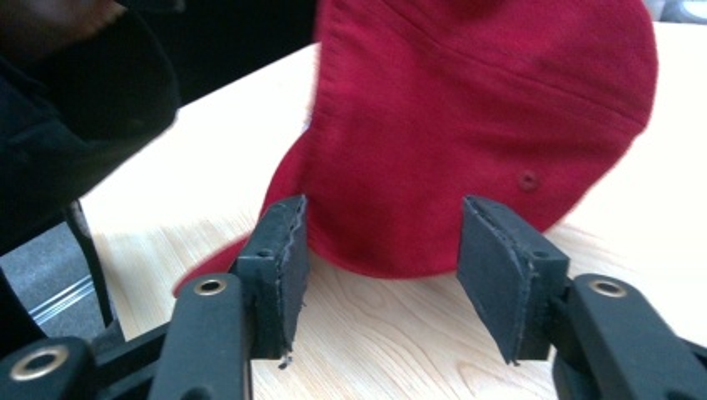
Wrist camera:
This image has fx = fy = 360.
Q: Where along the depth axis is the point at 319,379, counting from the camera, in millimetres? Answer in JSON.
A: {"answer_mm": 189}
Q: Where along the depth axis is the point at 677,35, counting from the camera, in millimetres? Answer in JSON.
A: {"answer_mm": 377}
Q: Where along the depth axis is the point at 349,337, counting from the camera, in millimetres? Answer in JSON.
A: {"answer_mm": 203}
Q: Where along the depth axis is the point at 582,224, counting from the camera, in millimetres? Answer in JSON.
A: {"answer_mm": 226}
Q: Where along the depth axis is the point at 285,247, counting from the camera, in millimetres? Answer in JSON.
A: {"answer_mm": 77}
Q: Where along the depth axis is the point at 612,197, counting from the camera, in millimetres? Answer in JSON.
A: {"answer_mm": 237}
